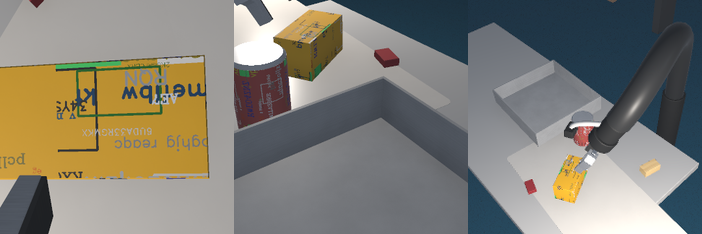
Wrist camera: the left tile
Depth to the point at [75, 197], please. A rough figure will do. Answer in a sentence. The estimated depth of the point at [75, 197] from the camera is 21 cm.
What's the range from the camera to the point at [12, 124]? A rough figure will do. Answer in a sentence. The camera is separated from the point at [12, 124] by 15 cm.
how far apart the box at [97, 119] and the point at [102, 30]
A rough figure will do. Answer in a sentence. The direct distance between the box at [97, 119] and the point at [102, 30] works out to 10 cm.
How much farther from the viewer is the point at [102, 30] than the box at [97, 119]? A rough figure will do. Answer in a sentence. The difference in camera distance, the point at [102, 30] minus the box at [97, 119], is 7 cm.
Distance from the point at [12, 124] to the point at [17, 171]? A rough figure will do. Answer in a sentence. The point at [12, 124] lies at a distance from the point at [17, 171] of about 3 cm.
